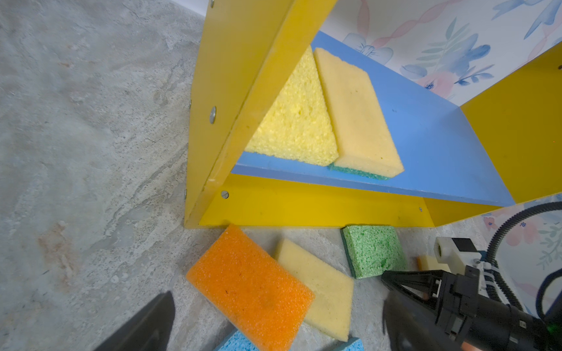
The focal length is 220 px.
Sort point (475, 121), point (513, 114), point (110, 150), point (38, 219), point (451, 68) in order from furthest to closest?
point (451, 68) → point (475, 121) → point (513, 114) → point (110, 150) → point (38, 219)

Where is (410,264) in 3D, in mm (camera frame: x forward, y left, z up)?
(401, -238, -154)

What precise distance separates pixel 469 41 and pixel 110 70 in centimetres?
74.6

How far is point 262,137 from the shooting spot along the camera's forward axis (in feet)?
0.450

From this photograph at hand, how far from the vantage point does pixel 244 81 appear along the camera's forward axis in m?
0.097

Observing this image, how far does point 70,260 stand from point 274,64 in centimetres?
23.4

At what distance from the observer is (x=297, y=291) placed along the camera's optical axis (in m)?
0.227

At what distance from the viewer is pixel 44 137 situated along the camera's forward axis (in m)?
0.213

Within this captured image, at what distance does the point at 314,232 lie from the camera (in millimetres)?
324

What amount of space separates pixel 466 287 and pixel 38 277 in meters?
0.418

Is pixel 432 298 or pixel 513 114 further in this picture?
pixel 513 114

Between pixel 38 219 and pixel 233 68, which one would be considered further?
pixel 38 219

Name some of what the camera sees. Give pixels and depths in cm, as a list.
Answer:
- orange sponge (251, 289): 21.6 cm

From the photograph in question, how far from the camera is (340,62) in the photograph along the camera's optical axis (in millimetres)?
221

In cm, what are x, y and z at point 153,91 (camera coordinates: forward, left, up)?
(29.2, 17.1, 10.4)

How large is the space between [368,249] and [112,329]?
1.051 feet

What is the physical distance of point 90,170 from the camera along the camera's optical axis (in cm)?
21.9

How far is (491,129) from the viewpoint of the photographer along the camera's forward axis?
0.409 metres
